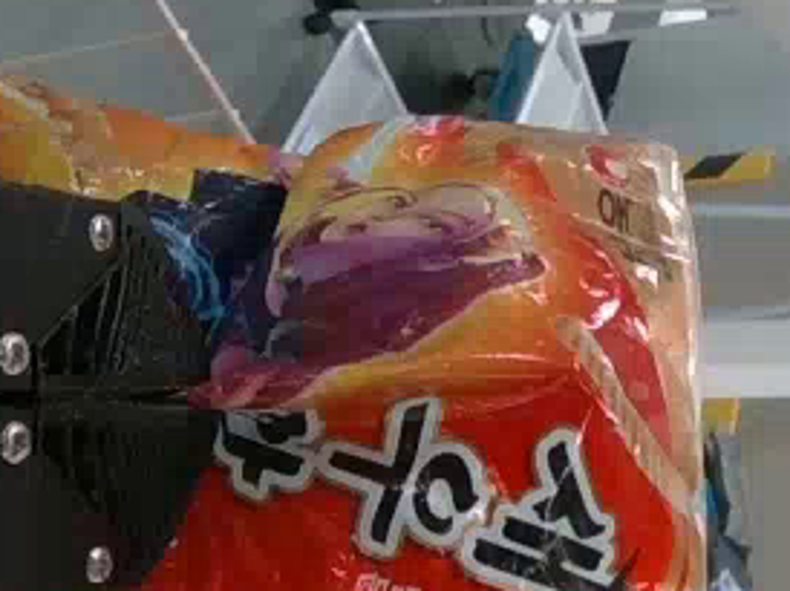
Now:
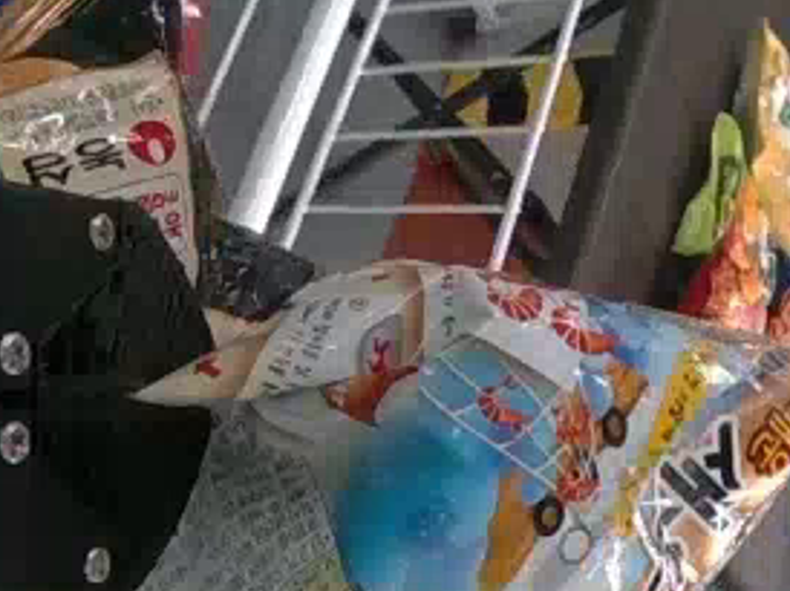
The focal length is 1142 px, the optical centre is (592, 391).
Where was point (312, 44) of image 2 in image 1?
hidden
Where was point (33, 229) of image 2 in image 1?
on the gripper
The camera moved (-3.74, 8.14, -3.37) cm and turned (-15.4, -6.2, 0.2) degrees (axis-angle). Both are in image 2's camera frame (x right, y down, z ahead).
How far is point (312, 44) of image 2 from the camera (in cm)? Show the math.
In image 1: hidden, so can't triangulate
Depth by eye ≈ 38.1 cm
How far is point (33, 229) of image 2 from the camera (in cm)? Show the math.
In image 1: it moves with the camera, so can't triangulate
Depth by eye ≈ 13.3 cm
